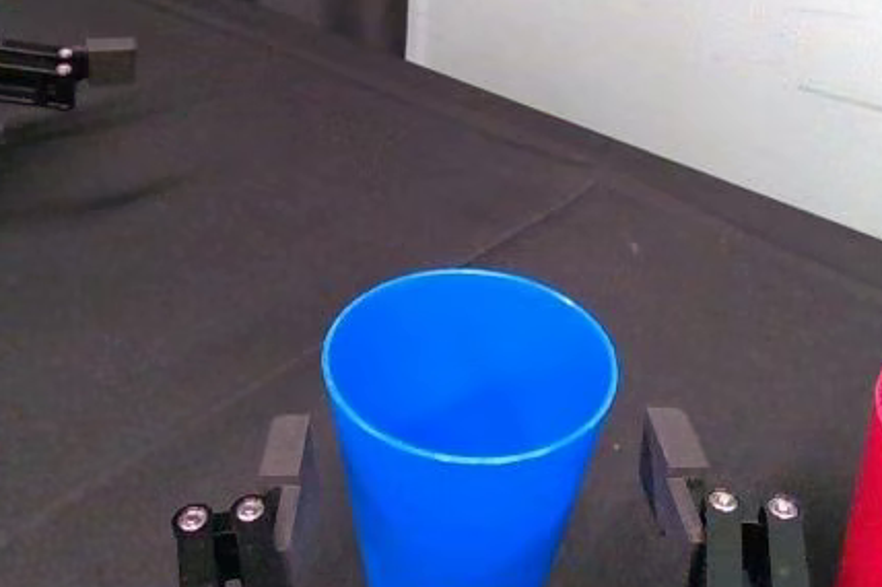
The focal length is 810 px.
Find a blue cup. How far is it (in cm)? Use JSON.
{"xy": [470, 377], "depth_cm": 21.7}
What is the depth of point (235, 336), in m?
0.30
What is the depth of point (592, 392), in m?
0.18
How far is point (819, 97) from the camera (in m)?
0.66
